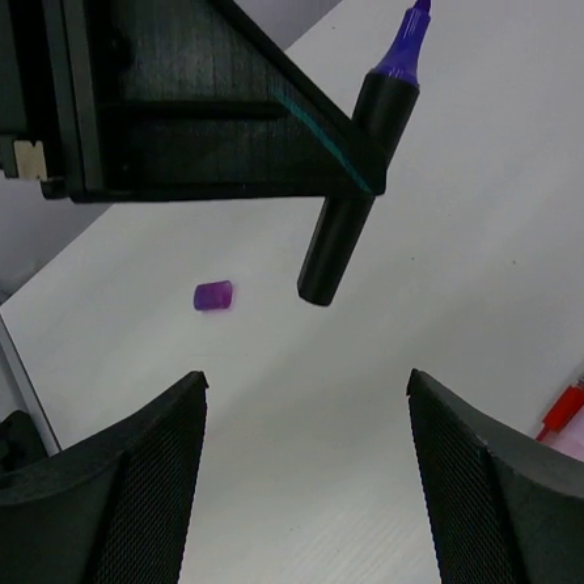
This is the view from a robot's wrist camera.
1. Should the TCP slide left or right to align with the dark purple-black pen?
right
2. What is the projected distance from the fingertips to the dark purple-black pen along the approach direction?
6.2 centimeters
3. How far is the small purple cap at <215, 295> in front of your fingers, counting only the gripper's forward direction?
22.4 centimeters
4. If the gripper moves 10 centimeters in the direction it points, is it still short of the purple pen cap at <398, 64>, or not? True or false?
false
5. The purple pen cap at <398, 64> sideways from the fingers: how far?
right 2.7 centimeters
